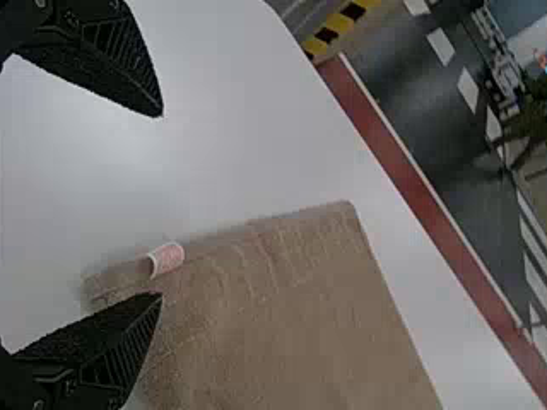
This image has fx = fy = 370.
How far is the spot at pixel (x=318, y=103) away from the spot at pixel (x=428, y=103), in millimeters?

About 4103 mm.

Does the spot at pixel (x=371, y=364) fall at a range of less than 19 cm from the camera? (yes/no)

No.

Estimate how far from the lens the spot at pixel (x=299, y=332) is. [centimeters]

About 33.5 cm.

